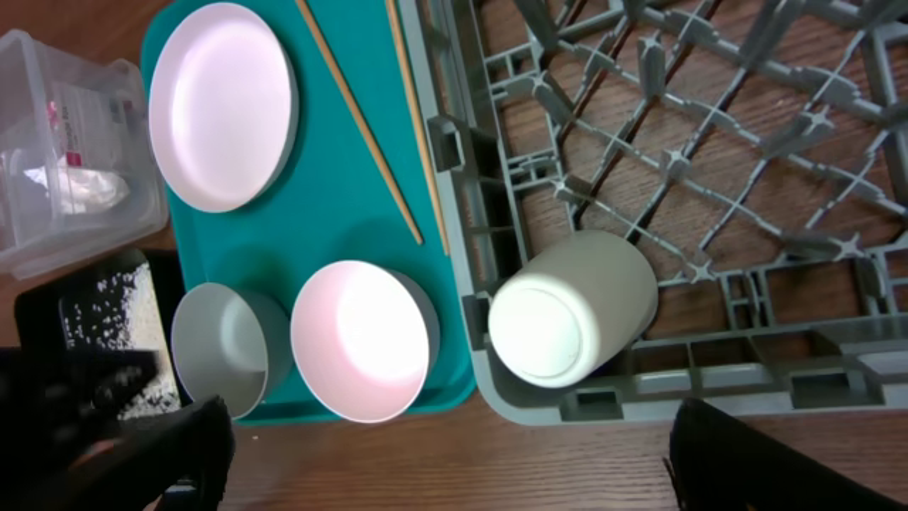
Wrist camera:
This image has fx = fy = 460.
(1) Width across the cup located at (576, 307), please. Round it. Tell me briefly.
Solution: Looks like 6 centimeters.
(2) Which object has the greater depth, the white plate located at (222, 105) or the rack located at (710, 382)? Tell me briefly.
Solution: That would be the white plate.
(3) How far into the scene is the cup located at (576, 307), counting from the camera? Round it. Tell me briefly.
Solution: Looks like 20 centimeters.
